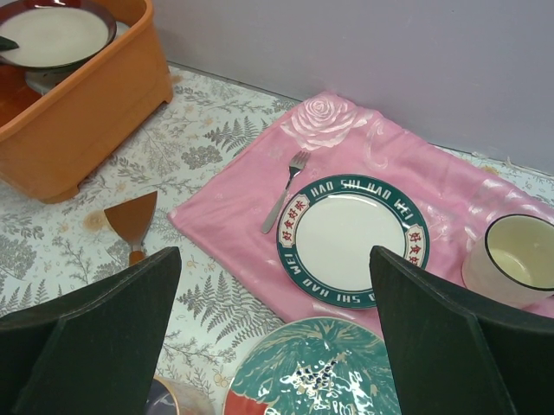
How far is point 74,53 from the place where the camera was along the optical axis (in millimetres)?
543

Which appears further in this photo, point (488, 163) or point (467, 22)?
point (488, 163)

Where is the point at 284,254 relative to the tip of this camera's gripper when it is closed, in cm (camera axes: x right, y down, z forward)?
(1.1, 3.8, 30.1)

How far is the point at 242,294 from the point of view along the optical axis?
1.477 feet

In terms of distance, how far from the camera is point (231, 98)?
66.2cm

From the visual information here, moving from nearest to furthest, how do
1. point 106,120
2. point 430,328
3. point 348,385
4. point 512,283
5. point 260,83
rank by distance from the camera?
point 430,328 < point 512,283 < point 348,385 < point 106,120 < point 260,83

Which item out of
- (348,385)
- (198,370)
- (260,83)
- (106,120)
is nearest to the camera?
(348,385)

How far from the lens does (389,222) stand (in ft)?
1.548

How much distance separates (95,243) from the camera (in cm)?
51.7

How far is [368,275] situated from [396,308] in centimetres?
33.3

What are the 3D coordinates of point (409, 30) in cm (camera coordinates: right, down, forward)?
(18.0, -24.6, 45.7)

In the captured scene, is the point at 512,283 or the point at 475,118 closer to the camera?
the point at 512,283

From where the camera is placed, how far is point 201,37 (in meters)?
0.665

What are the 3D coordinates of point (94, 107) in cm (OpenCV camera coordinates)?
(-28.2, -16.0, 52.1)

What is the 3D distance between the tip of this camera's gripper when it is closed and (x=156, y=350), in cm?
5.9

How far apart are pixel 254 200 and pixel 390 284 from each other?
1.343ft

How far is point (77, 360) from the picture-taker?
0.240 feet

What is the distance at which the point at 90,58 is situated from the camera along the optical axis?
527 mm

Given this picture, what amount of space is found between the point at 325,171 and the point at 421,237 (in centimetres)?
17.6

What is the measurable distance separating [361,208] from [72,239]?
444 mm

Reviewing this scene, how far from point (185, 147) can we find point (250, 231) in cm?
21.9

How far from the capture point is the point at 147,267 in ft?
0.374

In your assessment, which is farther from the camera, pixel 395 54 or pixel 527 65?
pixel 395 54

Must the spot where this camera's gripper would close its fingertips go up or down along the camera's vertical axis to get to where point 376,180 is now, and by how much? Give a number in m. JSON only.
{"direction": "up", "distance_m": 0.064}

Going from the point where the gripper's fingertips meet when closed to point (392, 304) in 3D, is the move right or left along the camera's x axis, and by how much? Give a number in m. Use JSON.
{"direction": "right", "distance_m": 0.042}

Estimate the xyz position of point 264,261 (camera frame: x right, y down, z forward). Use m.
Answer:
(-0.017, 0.068, 0.461)

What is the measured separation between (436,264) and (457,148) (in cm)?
23.3
